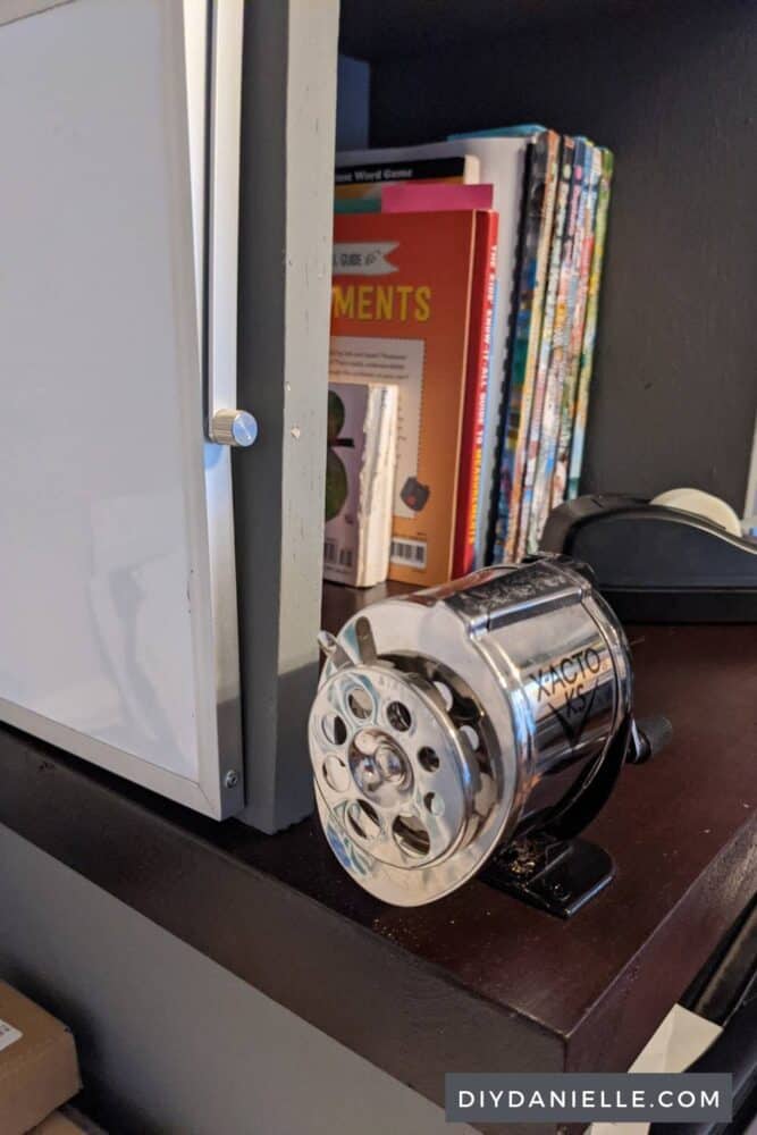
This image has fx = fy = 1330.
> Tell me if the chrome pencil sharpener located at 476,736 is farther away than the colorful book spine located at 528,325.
no
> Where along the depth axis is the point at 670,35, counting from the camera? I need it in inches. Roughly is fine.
30 in
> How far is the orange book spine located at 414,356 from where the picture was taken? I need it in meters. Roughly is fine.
0.70 m
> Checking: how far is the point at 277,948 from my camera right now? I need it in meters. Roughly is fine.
0.52 m
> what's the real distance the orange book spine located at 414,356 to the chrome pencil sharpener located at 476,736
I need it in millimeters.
303 mm
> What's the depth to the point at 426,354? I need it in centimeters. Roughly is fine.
70 cm
